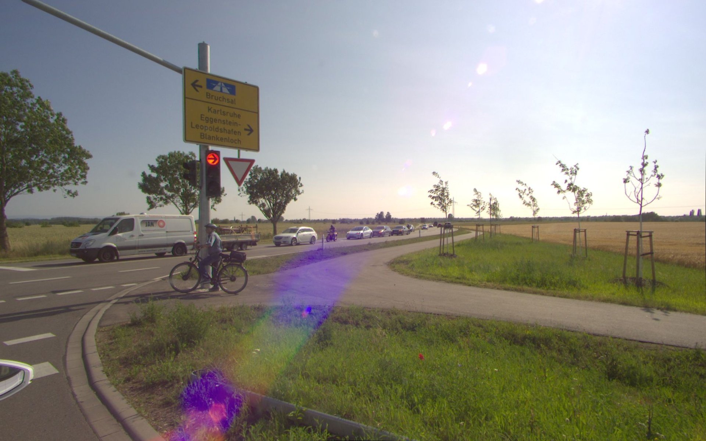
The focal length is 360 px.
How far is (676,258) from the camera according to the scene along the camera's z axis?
19.2 meters

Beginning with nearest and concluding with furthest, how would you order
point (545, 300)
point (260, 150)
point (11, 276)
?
point (545, 300), point (260, 150), point (11, 276)

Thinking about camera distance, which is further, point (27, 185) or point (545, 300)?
point (27, 185)

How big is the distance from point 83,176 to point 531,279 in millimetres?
31944

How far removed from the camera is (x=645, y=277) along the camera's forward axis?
1328cm

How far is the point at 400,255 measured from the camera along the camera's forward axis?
2155 cm

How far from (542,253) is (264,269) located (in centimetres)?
2033

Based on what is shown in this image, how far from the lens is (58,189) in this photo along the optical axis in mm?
30908

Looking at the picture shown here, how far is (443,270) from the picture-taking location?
14.0 metres

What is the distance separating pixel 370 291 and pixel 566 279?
20.3 ft

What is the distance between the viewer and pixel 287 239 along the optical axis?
28899 mm

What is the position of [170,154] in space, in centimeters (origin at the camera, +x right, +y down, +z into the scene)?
(-1885, -718, 3711)

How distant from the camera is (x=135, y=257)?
19.8m

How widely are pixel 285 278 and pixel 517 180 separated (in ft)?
106

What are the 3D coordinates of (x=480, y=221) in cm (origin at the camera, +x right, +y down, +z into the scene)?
(1155, -55, 3288)

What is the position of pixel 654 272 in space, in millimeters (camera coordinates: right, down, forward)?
(12575, 1825, 15066)

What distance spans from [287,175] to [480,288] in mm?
40705

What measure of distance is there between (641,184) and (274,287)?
42.8 feet

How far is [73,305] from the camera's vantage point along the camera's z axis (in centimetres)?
705

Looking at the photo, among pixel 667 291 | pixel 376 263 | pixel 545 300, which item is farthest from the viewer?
pixel 376 263

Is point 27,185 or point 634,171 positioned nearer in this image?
point 634,171

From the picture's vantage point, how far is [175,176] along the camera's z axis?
133 ft
